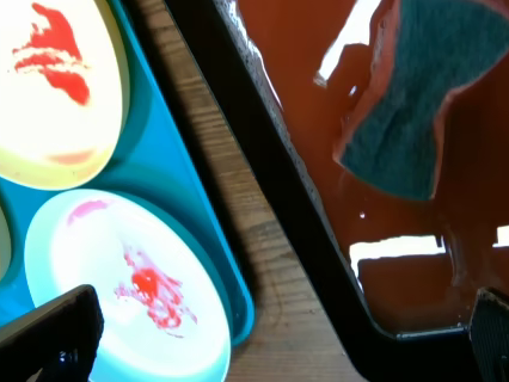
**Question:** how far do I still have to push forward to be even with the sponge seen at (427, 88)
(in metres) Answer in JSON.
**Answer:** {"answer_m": 0.089}

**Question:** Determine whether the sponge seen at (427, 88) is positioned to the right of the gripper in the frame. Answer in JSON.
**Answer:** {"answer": true}

